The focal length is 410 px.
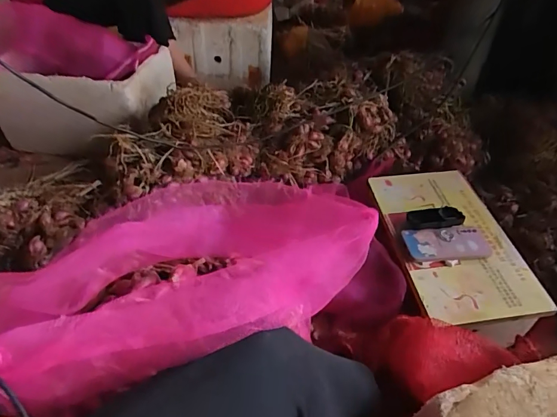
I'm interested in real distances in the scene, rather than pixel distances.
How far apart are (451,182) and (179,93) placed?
0.711 metres

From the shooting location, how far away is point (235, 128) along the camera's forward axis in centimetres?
106.7

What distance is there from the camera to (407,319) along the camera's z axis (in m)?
0.736

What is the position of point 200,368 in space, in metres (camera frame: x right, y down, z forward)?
(-0.067, 0.138, 0.355)

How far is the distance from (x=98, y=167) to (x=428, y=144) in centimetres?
96.3

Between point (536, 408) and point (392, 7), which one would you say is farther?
point (392, 7)

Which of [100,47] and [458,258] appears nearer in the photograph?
[458,258]

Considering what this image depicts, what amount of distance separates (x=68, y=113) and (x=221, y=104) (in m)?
0.437

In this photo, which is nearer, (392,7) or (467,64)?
(467,64)

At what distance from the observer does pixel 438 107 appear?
117.3cm

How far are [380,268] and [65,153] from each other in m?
1.050

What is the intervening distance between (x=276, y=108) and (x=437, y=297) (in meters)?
0.590

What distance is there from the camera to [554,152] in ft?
3.777

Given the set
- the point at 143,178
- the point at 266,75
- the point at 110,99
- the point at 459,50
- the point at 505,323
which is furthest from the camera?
the point at 266,75

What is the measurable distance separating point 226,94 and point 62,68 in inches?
19.43

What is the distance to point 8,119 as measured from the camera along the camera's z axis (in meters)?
1.263

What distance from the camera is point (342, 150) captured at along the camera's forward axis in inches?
40.92

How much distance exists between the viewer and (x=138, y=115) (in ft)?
3.908

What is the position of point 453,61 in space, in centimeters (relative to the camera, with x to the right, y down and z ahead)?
(54.9, -46.1, 129.9)

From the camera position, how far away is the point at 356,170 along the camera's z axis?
3.573 feet

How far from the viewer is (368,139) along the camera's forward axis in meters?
1.077

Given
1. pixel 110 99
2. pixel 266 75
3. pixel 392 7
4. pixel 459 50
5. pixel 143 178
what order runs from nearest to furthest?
pixel 143 178, pixel 110 99, pixel 459 50, pixel 266 75, pixel 392 7

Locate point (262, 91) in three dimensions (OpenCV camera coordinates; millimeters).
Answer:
(-42, -309, 1086)
